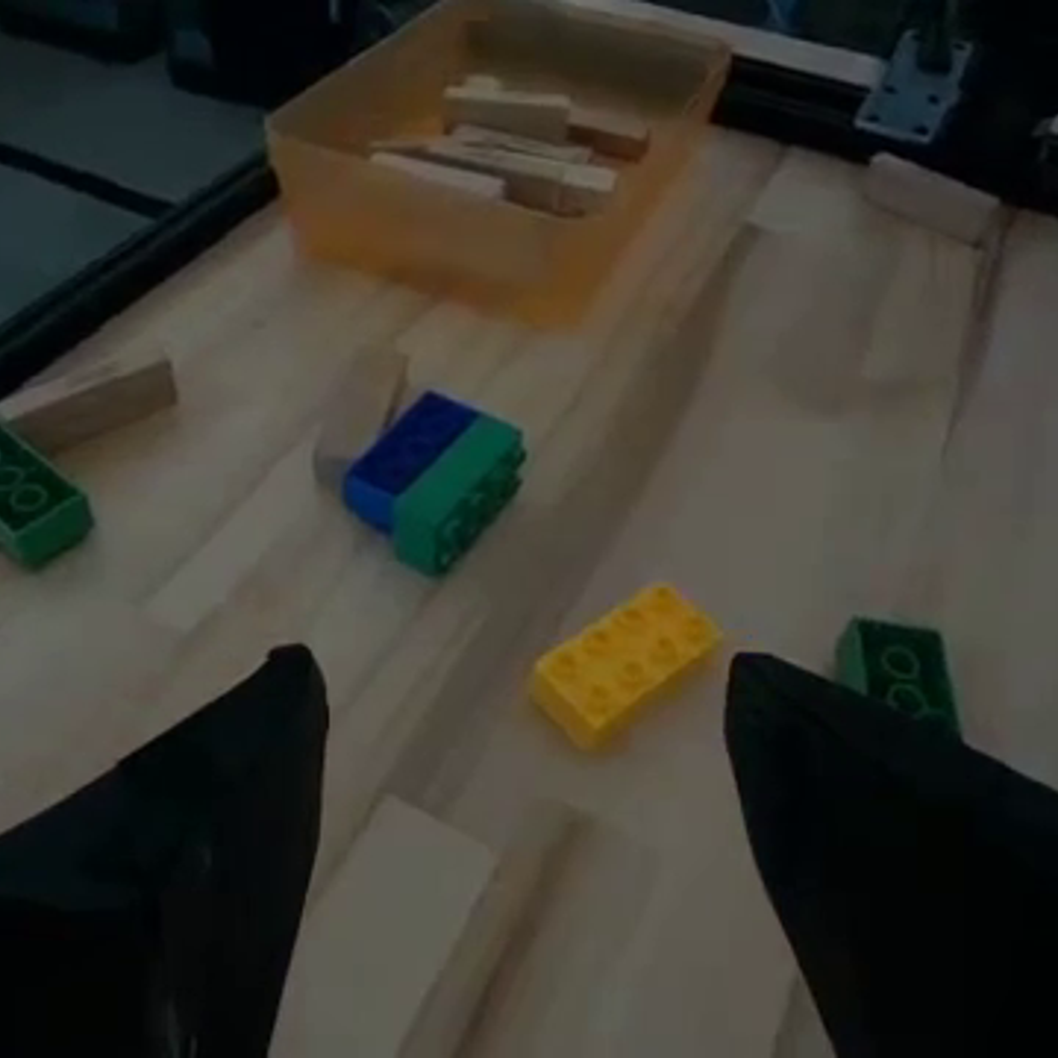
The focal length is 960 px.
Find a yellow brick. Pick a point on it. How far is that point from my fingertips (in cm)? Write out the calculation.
Where the fingertips would meet: pixel (541, 703), depth: about 11.0 cm
Yellow brick: pixel (601, 677), depth: about 32.5 cm
Forward = object depth - fingertip depth = 32.5 - 11.0 = 21.5 cm
Right of the fingertips: about 4.0 cm
Down from the fingertips: about 2.9 cm
Distance = sqrt(forward^2 + right^2 + down^2) = sqrt(21.5^2 + 4.0^2 + 2.9^2) = 22.1 cm
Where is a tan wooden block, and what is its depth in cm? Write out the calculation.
Pixel: (98, 398)
Edge pixels: (13, 430), (173, 369)
Span in the image = sqrt((173 - 13)^2 + (430 - 369)^2) = 171 px
True span: about 7.1 cm
Distance from the camera = focal length * true span / span in the image = 960 * 7.1 / 171 = 39.9 cm
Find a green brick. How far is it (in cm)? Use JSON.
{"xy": [19, 501], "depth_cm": 36.7}
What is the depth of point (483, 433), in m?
0.386
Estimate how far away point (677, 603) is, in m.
0.347
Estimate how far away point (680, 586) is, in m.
0.377
